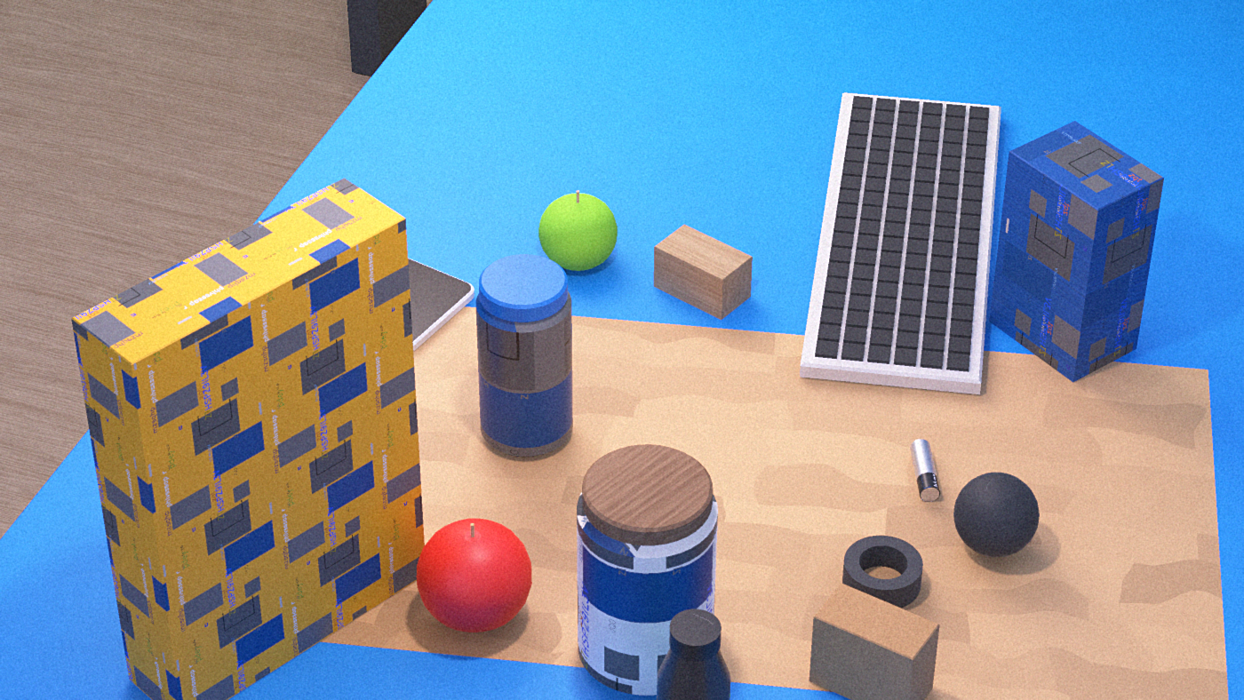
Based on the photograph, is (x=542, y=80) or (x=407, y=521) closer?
(x=407, y=521)

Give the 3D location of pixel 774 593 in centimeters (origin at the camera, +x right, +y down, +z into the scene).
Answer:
(10.1, 16.1, 176.5)

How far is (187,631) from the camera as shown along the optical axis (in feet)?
5.34

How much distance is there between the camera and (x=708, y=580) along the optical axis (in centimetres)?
165.4

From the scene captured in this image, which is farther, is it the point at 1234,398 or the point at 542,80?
the point at 542,80

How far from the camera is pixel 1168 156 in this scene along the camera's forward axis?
215.8 cm

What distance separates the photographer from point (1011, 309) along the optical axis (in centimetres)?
196.1

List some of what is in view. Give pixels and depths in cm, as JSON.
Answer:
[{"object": "ball", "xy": [996, 514], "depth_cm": 175.6}, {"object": "keyboard", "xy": [905, 246], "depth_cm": 203.9}]

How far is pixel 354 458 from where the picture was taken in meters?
1.67

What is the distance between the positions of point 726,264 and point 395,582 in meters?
0.38

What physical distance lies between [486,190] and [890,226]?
0.32 metres

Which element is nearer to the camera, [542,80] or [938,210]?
[938,210]

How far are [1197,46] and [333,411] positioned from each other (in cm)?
98.1

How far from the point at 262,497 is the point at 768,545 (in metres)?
0.37

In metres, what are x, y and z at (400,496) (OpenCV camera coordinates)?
(-0.142, 0.094, 1.716)

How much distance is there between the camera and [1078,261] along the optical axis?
1876mm

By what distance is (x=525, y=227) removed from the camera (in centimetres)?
207.9

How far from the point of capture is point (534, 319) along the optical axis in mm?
1789
